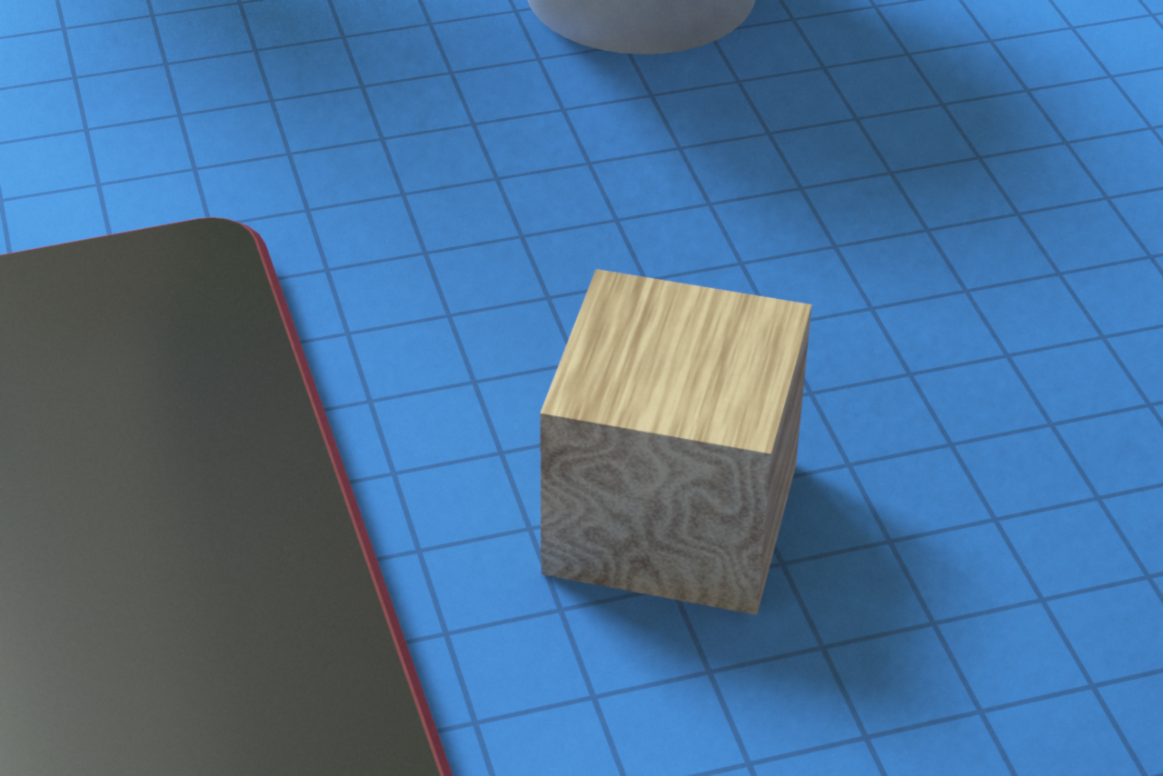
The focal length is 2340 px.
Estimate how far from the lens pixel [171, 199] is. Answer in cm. 44.2 centimetres.
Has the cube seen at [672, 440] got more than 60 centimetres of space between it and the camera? No.
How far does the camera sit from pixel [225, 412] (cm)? 38.6 centimetres.
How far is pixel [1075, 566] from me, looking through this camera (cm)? 37.3 centimetres.
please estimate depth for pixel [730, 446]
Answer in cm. 34.3 centimetres.
